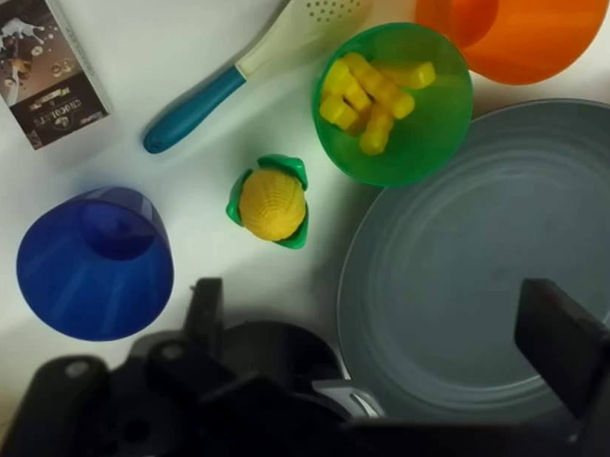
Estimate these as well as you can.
Determine whether the spot at column 500, row 80 or the gray plate @ column 490, row 256 is closer to the camera.
spot at column 500, row 80
Check whether the distance from the camera to the spot at column 602, row 160 is below 700 millimeters. Return a boolean.
true
In this image, which is closer: the spot at column 51, row 53 or the spot at column 112, row 379?
spot at column 112, row 379
What's the range from the camera to the spot at column 377, row 298? I need it in mm. Digits only.
382
Estimate the camera's range to the spot at column 282, row 194. I need it in mm. Digits only.
283
What distance is the spot at column 80, row 388 from the camera at? I need it in mm. Digits only.
99
If I drew a straight line from the spot at column 377, row 298 to the gray plate @ column 490, row 256, how long would it be? I need it in mm. Digits only.
83
How far is the spot at column 282, row 194 to the spot at column 500, row 80? I need it in mm. Digits only.
119
